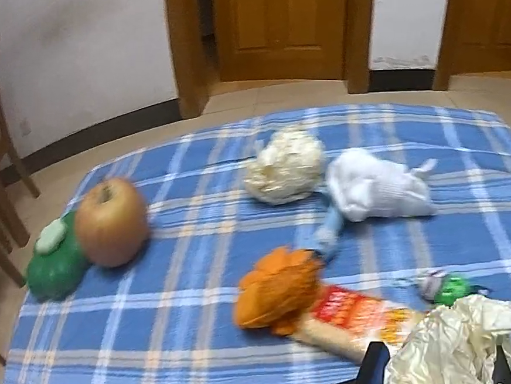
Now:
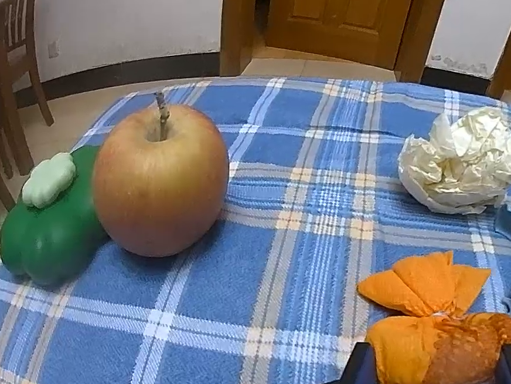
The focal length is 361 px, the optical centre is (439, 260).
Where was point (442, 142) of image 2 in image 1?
[260, 159]
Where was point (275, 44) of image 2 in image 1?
[229, 78]
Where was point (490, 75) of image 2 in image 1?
[433, 65]
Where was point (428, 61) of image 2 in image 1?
[371, 65]
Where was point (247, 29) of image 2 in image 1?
[198, 73]
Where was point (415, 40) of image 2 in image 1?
[354, 48]
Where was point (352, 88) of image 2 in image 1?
[239, 128]
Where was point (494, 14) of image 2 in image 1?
[424, 7]
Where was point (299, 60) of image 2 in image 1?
[253, 89]
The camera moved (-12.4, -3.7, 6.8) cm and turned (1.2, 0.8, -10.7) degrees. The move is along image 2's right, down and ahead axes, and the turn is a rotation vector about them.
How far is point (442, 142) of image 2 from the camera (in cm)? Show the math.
Same point in image 1: (260, 159)
Lens distortion: too large to triangulate
Estimated depth ≈ 17.4 cm
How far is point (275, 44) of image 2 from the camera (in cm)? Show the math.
Same point in image 1: (229, 78)
Lens distortion: too large to triangulate
Estimated depth ≈ 160.8 cm
